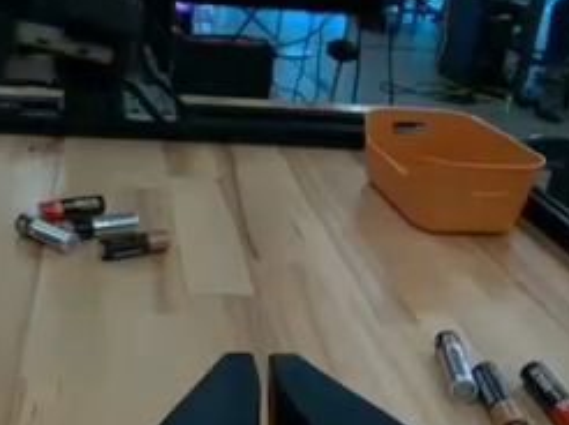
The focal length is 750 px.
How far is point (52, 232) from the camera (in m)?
0.504
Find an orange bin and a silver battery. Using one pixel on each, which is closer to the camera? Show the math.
Orange bin: at (449, 169), depth ≈ 54.7 cm
Silver battery: at (449, 354), depth ≈ 40.0 cm
Depths: 40.0 < 54.7
Answer: silver battery
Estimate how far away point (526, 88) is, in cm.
456.1
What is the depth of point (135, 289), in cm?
46.3
